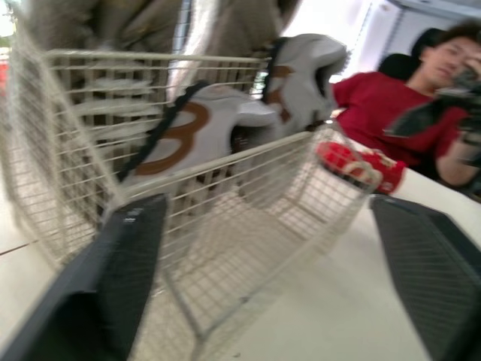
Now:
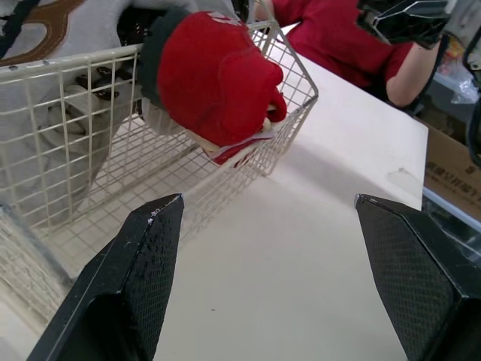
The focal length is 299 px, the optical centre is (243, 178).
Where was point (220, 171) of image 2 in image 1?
[299, 253]
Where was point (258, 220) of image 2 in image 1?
[320, 299]
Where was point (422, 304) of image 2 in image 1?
on the gripper
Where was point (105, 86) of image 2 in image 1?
[214, 182]
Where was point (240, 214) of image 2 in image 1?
[302, 291]
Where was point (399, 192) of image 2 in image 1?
hidden
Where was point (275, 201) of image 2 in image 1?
[335, 281]
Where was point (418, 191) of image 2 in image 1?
out of view
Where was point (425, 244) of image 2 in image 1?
on the gripper
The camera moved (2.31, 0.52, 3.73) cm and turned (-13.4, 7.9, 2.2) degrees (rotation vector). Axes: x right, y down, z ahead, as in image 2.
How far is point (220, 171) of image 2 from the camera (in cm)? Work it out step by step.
In image 1: (299, 253)
Lens distortion: small
Without the rotation = (299, 253) rotated by (13.4, -7.9, -2.2) degrees = (257, 180)
Disparity in x = 257 - 220 = 37 px
Pixels from centre = 257 - 243 = 14 px
Depth = (focal length * move right - pixels from centre * move ahead) / disparity = (299 * 2.31 - 14 * 3.73) / 37 = (690.69 - 52.22) / 37 = 638.47 / 37 = 17.3 cm
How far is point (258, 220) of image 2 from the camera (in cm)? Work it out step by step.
In image 1: (320, 299)
Lens distortion: small
Without the rotation = (320, 299) rotated by (13.4, -7.9, -2.2) degrees = (277, 219)
Disparity in x = 277 - 258 = 19 px
Pixels from centre = 277 - 243 = 34 px
Depth = (focal length * move right - pixels from centre * move ahead) / disparity = (299 * 2.31 - 34 * 3.73) / 19 = (690.69 - 126.82) / 19 = 563.87 / 19 = 29.7 cm
